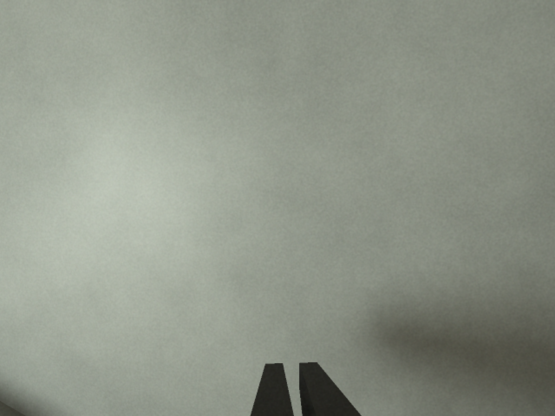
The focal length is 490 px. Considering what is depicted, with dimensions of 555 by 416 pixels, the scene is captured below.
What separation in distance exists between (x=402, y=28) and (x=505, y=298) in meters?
0.083

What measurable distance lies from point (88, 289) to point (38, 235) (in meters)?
0.027

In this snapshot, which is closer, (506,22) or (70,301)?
(506,22)

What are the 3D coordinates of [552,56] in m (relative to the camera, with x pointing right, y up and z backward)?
(0.073, 0.040, -0.135)

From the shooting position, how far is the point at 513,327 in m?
0.147

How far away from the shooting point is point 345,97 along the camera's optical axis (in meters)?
0.146

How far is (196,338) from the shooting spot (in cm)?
16.6

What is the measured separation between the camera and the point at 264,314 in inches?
6.32

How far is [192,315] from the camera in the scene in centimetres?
16.5

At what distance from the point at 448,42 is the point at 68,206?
5.21 inches

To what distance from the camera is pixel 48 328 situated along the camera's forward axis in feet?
0.579

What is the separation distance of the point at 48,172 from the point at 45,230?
0.021m

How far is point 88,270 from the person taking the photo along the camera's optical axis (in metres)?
0.170

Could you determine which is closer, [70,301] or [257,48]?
[257,48]

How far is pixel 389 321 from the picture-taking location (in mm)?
153

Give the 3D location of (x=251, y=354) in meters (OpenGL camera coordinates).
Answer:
(-0.009, -0.049, -0.163)

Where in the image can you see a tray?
(250, 205)
